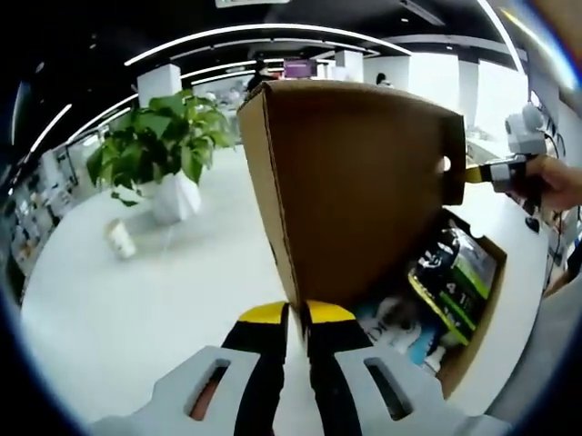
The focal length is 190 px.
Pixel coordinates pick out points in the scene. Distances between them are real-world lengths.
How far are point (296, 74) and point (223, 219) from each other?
3238 mm

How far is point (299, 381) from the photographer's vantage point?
162 millimetres

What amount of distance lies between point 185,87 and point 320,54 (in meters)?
4.630

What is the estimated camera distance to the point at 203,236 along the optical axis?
369mm

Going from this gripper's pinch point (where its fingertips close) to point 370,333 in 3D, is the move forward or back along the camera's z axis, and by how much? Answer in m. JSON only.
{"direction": "forward", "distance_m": 0.056}

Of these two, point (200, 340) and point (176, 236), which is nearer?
point (200, 340)

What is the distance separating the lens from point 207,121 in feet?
1.249

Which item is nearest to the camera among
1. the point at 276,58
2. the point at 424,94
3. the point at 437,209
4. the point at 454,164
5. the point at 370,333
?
the point at 370,333

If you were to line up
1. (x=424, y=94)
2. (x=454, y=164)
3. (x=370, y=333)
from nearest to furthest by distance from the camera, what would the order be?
(x=370, y=333) < (x=454, y=164) < (x=424, y=94)

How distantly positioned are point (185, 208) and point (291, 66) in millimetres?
3216

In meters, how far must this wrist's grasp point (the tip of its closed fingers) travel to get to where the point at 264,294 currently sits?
0.159

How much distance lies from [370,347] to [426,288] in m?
0.154

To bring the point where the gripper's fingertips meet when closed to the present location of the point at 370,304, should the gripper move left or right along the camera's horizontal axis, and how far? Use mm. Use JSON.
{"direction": "right", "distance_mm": 94}

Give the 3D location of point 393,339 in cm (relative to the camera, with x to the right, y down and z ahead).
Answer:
(11.0, 14.0, 16.9)

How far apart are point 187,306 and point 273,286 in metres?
0.142

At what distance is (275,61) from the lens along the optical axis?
4.680 m

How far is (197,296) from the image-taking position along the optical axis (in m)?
0.256

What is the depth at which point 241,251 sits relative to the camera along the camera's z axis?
0.335m

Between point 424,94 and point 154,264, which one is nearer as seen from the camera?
point 154,264

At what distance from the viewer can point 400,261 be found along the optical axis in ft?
0.757

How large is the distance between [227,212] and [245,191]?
9.8 centimetres

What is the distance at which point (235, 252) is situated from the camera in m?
0.332

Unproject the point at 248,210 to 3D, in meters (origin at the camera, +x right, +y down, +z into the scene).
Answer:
(-0.113, -0.017, 0.436)

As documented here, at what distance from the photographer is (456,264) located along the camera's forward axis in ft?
0.584

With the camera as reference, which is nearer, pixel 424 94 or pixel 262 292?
pixel 262 292

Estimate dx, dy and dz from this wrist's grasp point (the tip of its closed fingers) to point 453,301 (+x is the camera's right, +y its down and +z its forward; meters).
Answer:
(0.177, 0.043, 0.023)

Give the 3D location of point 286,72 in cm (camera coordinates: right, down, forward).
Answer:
(-17.5, -239.2, 251.2)
